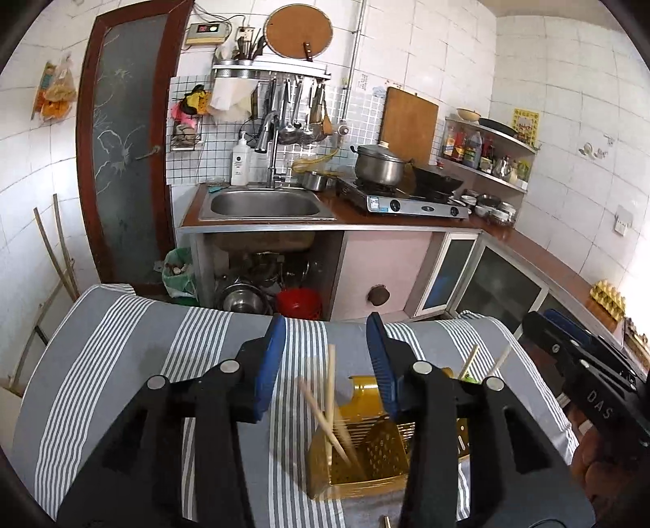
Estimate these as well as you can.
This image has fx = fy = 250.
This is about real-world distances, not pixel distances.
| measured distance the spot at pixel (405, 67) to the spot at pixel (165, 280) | 183 cm |
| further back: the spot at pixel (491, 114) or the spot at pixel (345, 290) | the spot at pixel (491, 114) |
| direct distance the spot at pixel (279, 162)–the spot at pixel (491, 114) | 183 cm |
